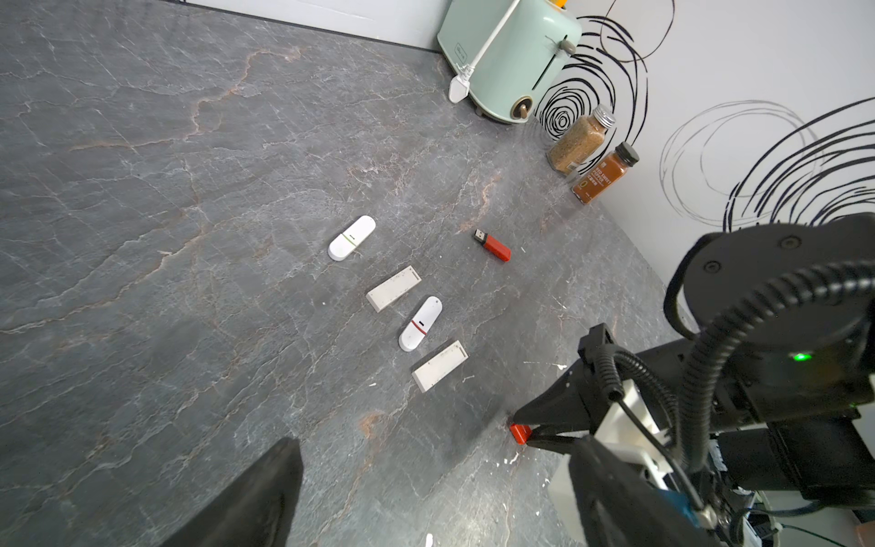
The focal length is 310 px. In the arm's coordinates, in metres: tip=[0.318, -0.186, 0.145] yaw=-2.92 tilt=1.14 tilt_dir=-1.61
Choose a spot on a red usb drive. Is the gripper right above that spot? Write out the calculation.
Red usb drive: at (490, 244)
Spot straight below the gripper: (328, 476)
Error right in the image ≈ 0.149 m
Error up in the image ≈ 0.233 m
Image right, in the arm's axes = (cos(yaw), sin(yaw)) = (cos(-2.92), sin(-2.92)) = (-0.976, -0.220)
Image up, in the arm's axes = (-sin(yaw), cos(yaw)) = (0.220, -0.976)
Move = error right × image right + error up × image up = 0.149 × (-0.976, -0.220) + 0.233 × (0.220, -0.976) = (-0.094, -0.260) m
Goal = tip + move = (0.318, -0.186) + (-0.094, -0.260) = (0.224, -0.446) m
Length of the move = √((-0.094)² + (-0.260)²) = 0.276 m
Lined up (within 0.02 m)? 0.276 ≥ 0.02, so no
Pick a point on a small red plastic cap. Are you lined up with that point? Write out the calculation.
Small red plastic cap: at (521, 431)
Spot straight below the gripper: (328, 476)
Error right in the image ≈ 0.162 m
Error up in the image ≈ 0.036 m
Image right, in the arm's axes = (cos(yaw), sin(yaw)) = (cos(-2.92), sin(-2.92)) = (-0.976, -0.220)
Image up, in the arm's axes = (-sin(yaw), cos(yaw)) = (0.220, -0.976)
Move = error right × image right + error up × image up = 0.162 × (-0.976, -0.220) + 0.036 × (0.220, -0.976) = (-0.150, -0.071) m
Goal = tip + move = (0.318, -0.186) + (-0.150, -0.071) = (0.168, -0.257) m
Length of the move = √((-0.150)² + (-0.071)²) = 0.166 m
Lined up (within 0.02 m)? 0.166 ≥ 0.02, so no
